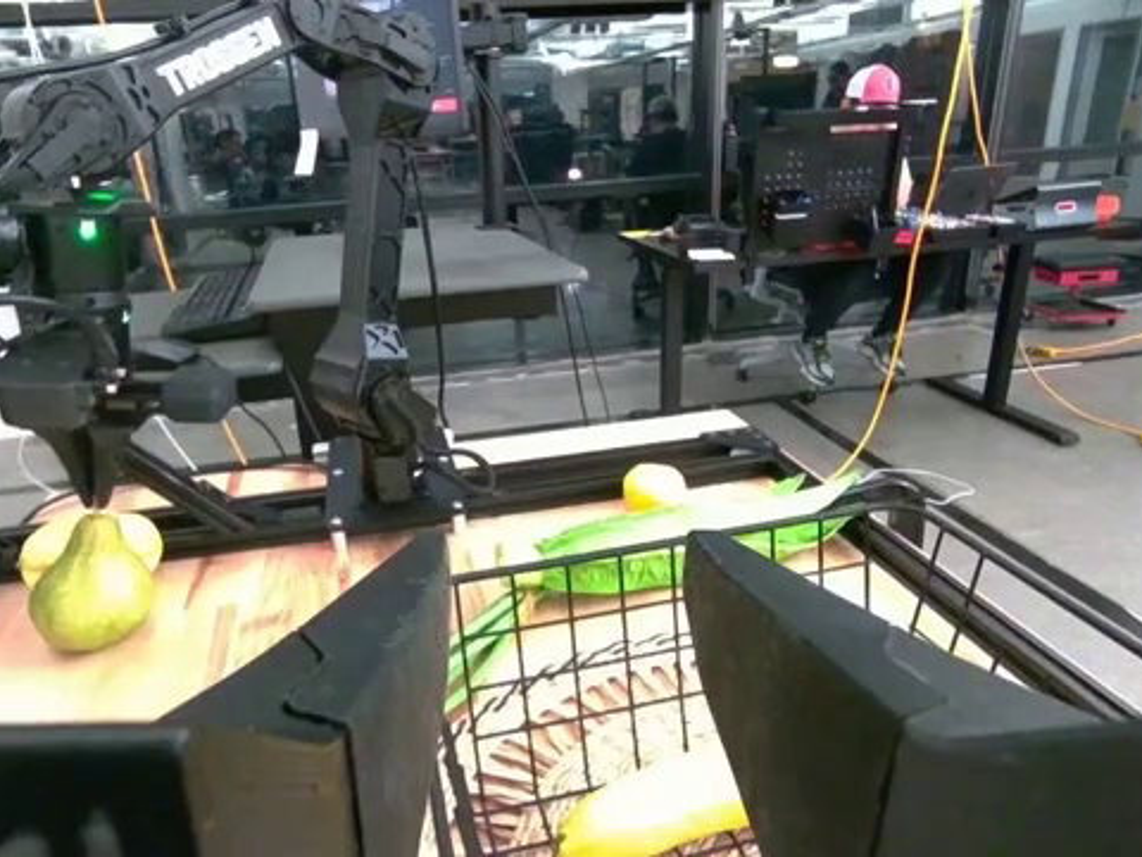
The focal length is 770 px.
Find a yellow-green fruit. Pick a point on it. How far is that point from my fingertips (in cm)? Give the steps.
Where the fingertips would meet: pixel (582, 558), depth ≈ 10.9 cm
Yellow-green fruit: pixel (93, 593), depth ≈ 52.1 cm
Ahead = object depth − fingertip depth = 52.1 − 10.9 = 41.2 cm
Right of the fingertips ≈ -29.1 cm
Down from the fingertips ≈ 9.5 cm
Straight-line distance = √(ahead² + right² + down²) = √(41.2² + (-29.1)² + 9.5²) = 51.3 cm
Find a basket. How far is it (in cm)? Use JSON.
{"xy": [584, 705], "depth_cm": 46.1}
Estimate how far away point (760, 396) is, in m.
3.063
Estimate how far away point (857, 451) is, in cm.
258.9
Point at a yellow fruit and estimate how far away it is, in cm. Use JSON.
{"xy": [669, 805], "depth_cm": 35.4}
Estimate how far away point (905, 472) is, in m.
2.498
